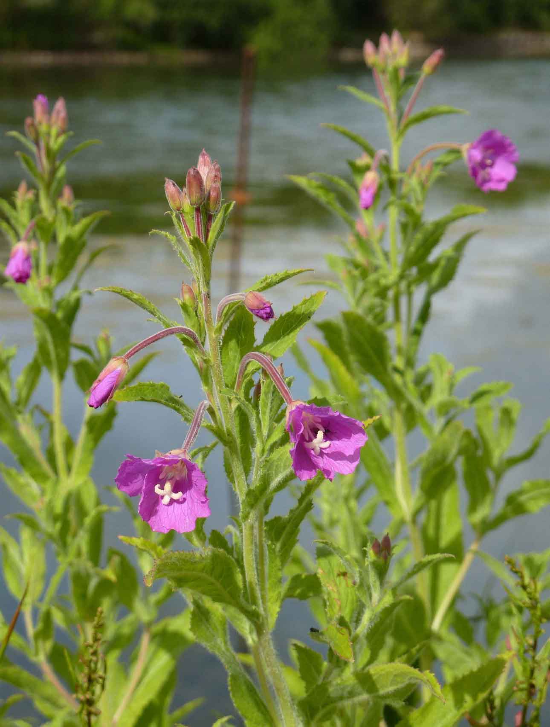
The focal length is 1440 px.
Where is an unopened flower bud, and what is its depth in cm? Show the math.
Pixel: (108, 381)
Opposite edges: (91, 406), (124, 357)
Apparent size = √((124 − 91)² + (406 − 357)²) = 59 px
Physical size ≈ 1.8 cm
Depth = focal length × physical size ÷ apparent size = 1440 × 1.8 ÷ 59 = 43.9 cm
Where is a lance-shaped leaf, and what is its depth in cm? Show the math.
Pixel: (203, 576)
Opposite edges: (157, 560), (254, 608)
Apparent size = √((254 − 157)² + (608 − 560)²) = 108 px
Physical size ≈ 3.3 cm
Depth = focal length × physical size ÷ apparent size = 1440 × 3.3 ÷ 108 = 44.0 cm
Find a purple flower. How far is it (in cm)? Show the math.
Pixel: (166, 490)
Opposite edges: (123, 461), (206, 517)
Apparent size = √((206 − 123)² + (517 − 461)²) = 100 px
Physical size ≈ 3.0 cm
Depth = focal length × physical size ÷ apparent size = 1440 × 3.0 ÷ 100 = 43.2 cm
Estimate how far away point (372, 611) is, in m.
0.483
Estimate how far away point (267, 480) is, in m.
0.440
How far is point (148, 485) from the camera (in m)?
0.432
